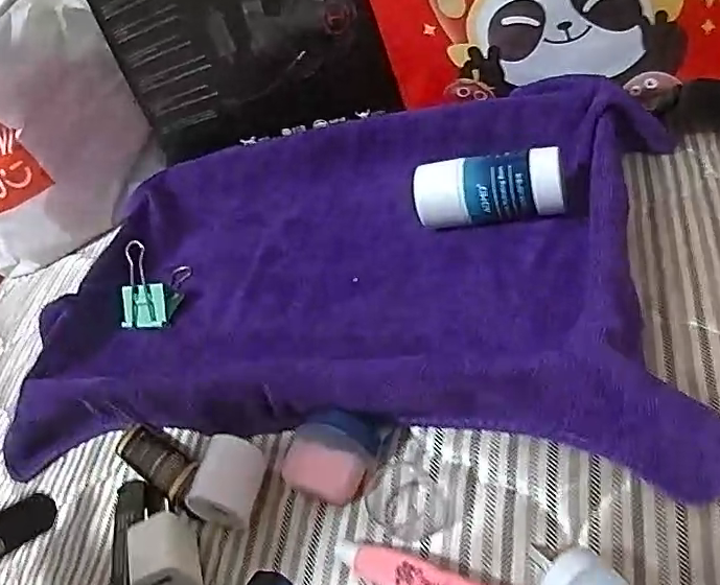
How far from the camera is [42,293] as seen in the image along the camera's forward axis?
1.718 feet

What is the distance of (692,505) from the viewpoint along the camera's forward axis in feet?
0.62

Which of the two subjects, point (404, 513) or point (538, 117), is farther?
point (538, 117)

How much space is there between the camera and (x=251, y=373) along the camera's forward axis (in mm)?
272

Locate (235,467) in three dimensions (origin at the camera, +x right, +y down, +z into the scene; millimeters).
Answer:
(-54, 70, 259)

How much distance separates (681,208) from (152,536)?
300 mm

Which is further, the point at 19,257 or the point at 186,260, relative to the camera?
the point at 19,257

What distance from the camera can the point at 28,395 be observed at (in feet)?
1.14

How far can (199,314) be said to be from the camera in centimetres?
38.0

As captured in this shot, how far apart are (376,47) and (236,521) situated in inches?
12.27

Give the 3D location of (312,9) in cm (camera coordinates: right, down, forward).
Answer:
(-4.1, -19.1, 40.7)

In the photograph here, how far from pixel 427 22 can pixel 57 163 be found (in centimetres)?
29.8

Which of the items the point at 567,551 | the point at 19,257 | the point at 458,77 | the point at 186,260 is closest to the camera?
the point at 567,551

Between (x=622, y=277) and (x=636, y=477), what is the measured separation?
0.267 ft

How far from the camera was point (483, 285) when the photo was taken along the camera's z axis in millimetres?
304

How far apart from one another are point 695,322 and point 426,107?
0.791 feet

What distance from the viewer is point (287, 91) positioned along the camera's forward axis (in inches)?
17.98

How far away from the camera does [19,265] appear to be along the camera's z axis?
0.56 meters

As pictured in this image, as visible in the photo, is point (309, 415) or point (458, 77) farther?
point (458, 77)

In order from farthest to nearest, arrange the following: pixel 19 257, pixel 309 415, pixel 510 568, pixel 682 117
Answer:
pixel 19 257 → pixel 682 117 → pixel 309 415 → pixel 510 568

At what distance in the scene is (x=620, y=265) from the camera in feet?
0.81

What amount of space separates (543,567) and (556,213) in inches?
7.14

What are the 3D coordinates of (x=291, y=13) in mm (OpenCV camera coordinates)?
(-56, -191, 412)
